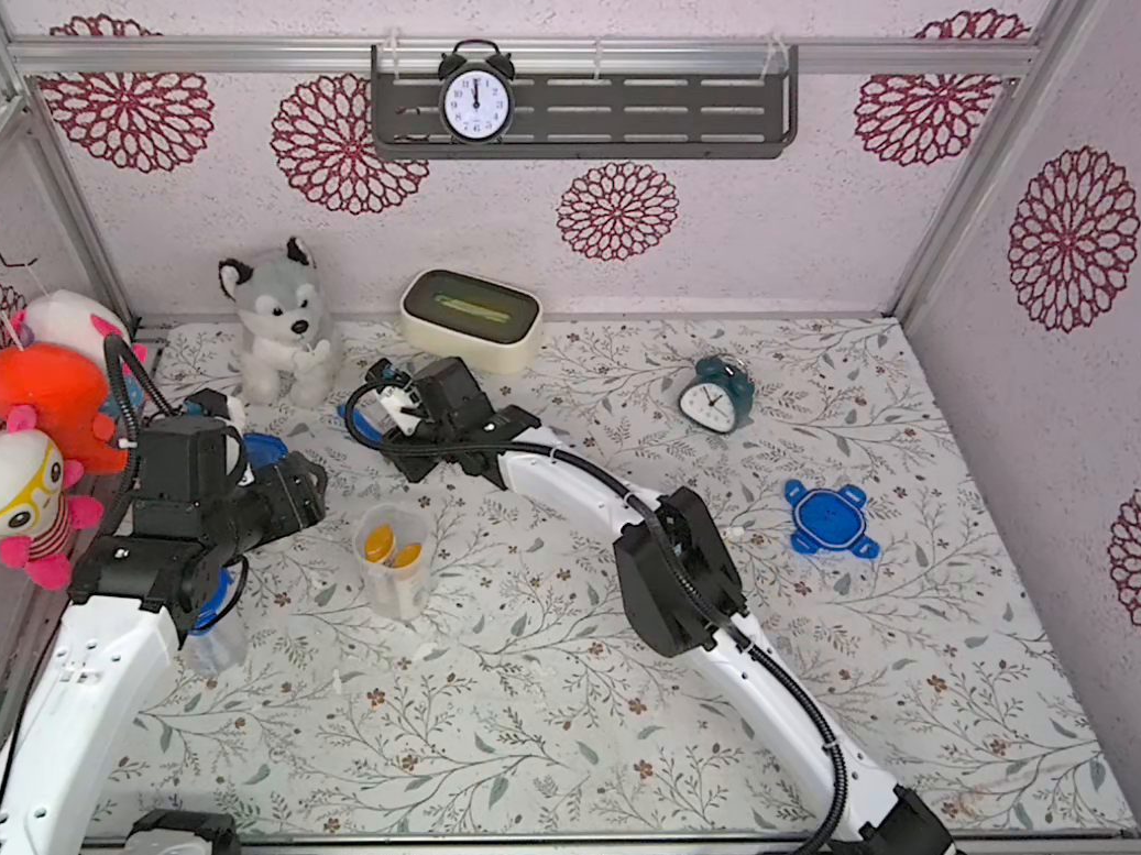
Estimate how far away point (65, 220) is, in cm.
109.8
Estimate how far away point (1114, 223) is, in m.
0.874
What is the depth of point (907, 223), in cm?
116.1
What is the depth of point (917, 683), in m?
0.887
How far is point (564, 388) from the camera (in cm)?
115.6
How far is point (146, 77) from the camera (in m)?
0.983
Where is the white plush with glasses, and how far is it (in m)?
(11, 484), 0.821 m
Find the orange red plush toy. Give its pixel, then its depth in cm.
(29, 386), 89.8 cm
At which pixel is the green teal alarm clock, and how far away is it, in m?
(719, 395), 1.068 m
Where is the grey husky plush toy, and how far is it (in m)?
(291, 350), 1.058 m
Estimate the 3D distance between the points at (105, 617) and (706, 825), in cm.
60.7
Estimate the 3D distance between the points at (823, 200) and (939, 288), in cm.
23.6
